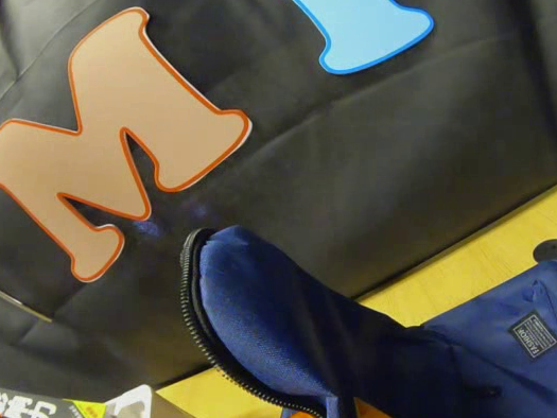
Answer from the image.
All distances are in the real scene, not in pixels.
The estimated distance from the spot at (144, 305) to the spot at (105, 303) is 7 cm.
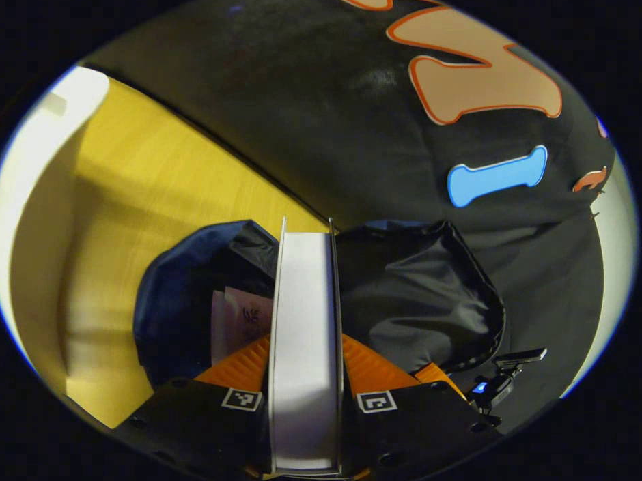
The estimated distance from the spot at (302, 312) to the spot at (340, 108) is 25 cm.
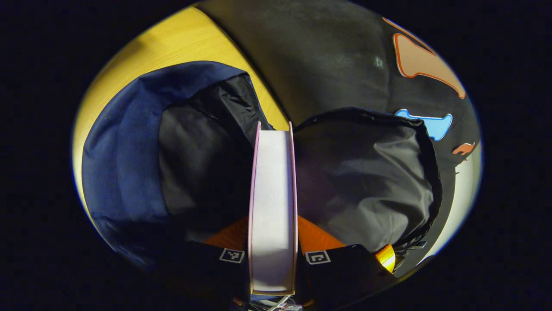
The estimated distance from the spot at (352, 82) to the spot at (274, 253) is 34 cm.
